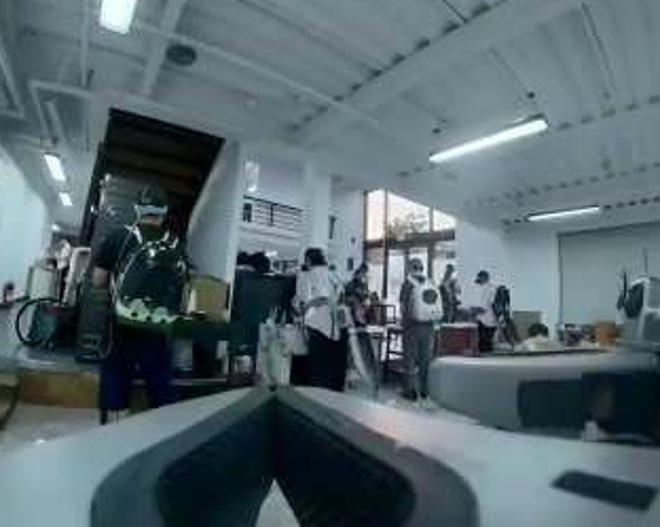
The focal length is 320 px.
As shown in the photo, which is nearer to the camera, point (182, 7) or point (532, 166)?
point (182, 7)

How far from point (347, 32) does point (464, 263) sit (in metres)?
4.498

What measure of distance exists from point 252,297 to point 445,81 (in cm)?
262.6

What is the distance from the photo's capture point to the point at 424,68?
2.059 m

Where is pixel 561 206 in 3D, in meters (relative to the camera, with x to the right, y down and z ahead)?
(3.664, -0.812, 4.575)

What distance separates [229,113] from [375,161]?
1.985m

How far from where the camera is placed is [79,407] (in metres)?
1.877

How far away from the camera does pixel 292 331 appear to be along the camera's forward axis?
2.660 m

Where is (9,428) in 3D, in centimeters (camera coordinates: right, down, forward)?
(-191.0, 111.0, 127.3)

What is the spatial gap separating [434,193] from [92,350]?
184.14 inches

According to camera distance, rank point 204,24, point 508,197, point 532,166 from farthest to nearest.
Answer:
point 508,197
point 532,166
point 204,24

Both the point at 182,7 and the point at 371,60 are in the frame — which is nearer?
the point at 182,7

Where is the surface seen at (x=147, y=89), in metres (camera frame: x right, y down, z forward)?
(-1.482, -1.448, 2.127)

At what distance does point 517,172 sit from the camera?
13.134 feet

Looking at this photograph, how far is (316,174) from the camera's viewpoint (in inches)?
139.19

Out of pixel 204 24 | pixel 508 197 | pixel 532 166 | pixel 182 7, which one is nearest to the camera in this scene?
pixel 182 7

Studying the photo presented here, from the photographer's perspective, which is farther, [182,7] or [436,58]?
[436,58]

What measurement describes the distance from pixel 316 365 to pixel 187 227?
2.740 meters

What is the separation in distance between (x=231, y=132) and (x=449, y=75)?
2034mm

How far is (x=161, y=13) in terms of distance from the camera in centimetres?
153.7

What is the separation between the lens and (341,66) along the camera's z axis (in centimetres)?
223.6

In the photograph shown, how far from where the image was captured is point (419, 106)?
2.752m

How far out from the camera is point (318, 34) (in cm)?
189.4
